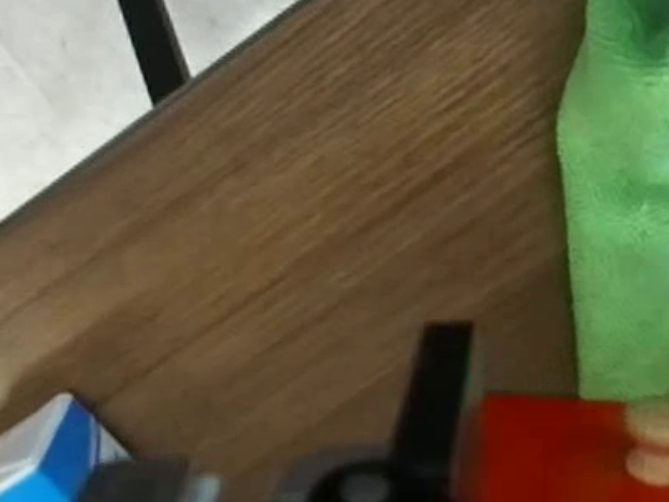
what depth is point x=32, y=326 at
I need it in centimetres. 39.7 cm
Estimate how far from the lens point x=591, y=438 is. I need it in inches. 14.1 in
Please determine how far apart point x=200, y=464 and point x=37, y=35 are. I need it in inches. 30.9 in
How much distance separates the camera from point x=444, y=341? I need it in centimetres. 14.7 cm
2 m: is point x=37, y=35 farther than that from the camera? no
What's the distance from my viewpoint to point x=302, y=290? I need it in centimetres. 38.4 cm
